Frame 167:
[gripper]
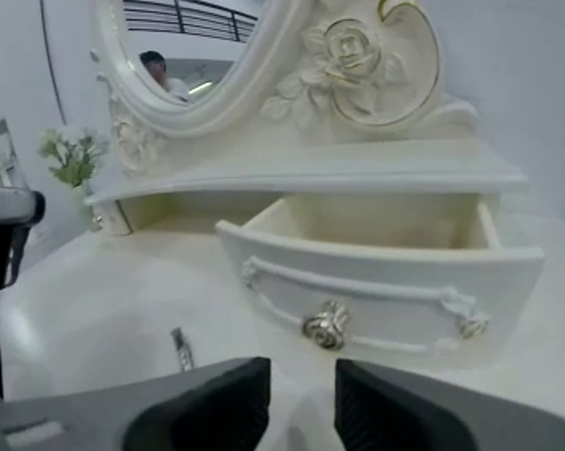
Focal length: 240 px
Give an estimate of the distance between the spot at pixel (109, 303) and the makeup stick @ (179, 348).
6 inches

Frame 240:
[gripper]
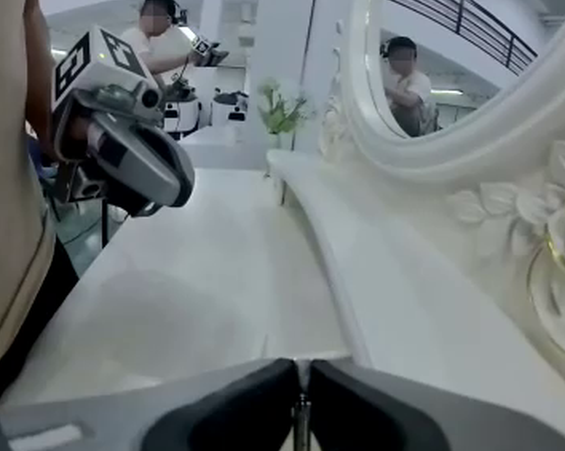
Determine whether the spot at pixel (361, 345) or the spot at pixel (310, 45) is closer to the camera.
The spot at pixel (361, 345)

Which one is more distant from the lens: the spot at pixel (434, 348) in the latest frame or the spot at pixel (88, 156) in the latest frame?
The spot at pixel (88, 156) in the latest frame

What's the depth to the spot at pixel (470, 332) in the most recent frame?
5 inches

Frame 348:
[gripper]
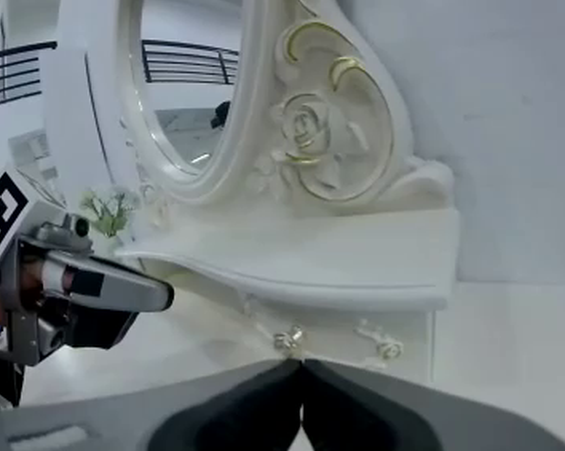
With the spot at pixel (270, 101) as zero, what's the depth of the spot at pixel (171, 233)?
10 inches

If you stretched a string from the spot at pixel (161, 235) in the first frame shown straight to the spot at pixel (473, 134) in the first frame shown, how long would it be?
18 inches

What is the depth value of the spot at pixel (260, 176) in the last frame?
13 inches

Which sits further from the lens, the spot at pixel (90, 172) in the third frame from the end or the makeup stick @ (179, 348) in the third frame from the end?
The spot at pixel (90, 172) in the third frame from the end

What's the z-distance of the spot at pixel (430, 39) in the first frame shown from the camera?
7 inches

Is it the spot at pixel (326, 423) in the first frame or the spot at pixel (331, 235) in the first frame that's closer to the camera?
The spot at pixel (326, 423) in the first frame

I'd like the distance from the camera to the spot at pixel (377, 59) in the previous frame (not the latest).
16 inches

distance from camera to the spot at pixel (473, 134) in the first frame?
8 inches

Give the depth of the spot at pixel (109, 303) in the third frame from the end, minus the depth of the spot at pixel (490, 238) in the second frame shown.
4 inches

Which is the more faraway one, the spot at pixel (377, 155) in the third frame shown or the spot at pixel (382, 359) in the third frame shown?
The spot at pixel (377, 155) in the third frame shown

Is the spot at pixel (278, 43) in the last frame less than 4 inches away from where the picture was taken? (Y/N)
N

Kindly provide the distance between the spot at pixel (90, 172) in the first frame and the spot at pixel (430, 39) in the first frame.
30 inches

